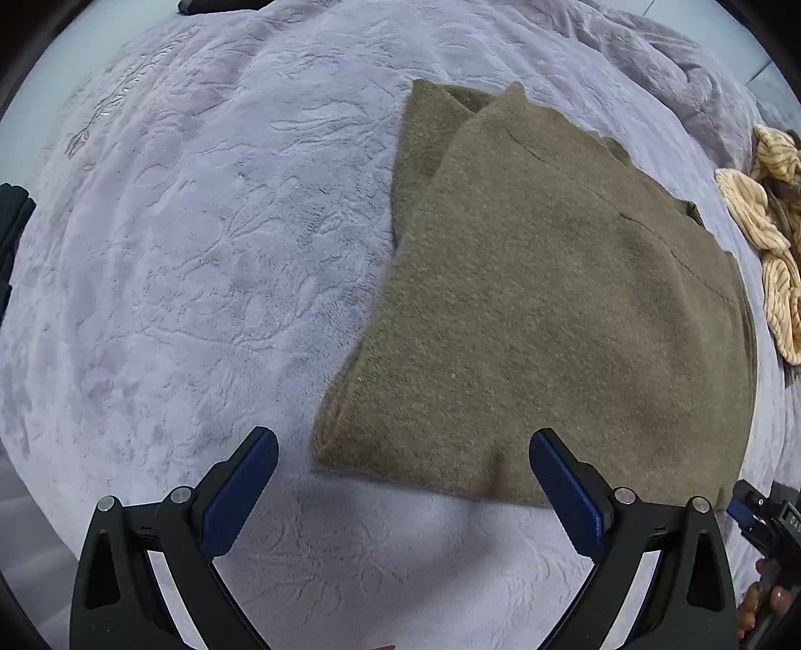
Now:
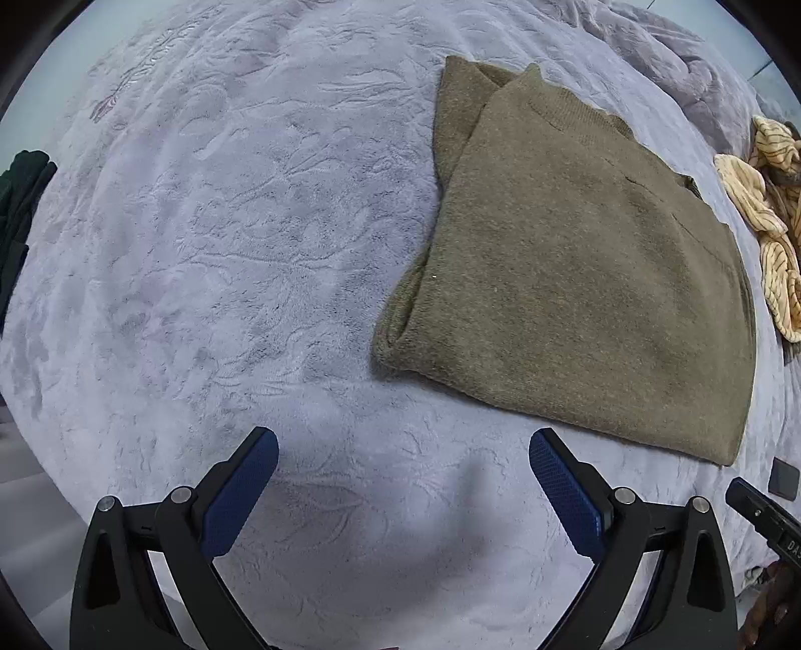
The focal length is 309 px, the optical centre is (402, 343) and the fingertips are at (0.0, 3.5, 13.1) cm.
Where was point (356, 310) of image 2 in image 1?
[297, 400]
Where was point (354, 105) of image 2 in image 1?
[306, 147]
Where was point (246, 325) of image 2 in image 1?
[193, 409]
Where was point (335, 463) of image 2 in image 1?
[286, 544]
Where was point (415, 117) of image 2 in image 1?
[373, 158]
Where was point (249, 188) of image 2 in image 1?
[194, 254]
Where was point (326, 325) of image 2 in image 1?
[269, 413]
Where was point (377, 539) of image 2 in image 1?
[332, 608]
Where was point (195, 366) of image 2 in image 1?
[154, 442]
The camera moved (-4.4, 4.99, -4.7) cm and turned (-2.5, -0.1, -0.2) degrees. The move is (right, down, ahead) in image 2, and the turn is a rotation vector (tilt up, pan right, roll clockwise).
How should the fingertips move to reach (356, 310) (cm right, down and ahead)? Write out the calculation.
Same point in image 1: (297, 400)
Lens distortion: too large to triangulate
Depth ≈ 18.8 cm
Right of the camera = (x - centre x) · depth / focal length = (356 - 402) · 18.8 / 309 = -2.8 cm
Down from the camera = (y - centre y) · depth / focal length = (310 - 343) · 18.8 / 309 = -2.0 cm
Offset = (right, down, depth) - fingertips = (-2.8, -2.0, 18.8) - (0.0, 3.5, 13.1) = (-2.8, -5.5, 5.7) cm
Would closing now pinch that exact spot? no
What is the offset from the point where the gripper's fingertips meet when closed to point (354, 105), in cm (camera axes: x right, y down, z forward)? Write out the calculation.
Same point in image 1: (306, 147)
Lens distortion: too large to triangulate
Depth ≈ 21.1 cm
Right of the camera ≈ -4.2 cm
Down from the camera ≈ -21.0 cm
Offset = (right, down, depth) - fingertips = (-4.2, -21.0, 21.1) - (0.0, 3.5, 13.1) = (-4.2, -24.5, 8.0) cm
Would closing now pinch that exact spot? no
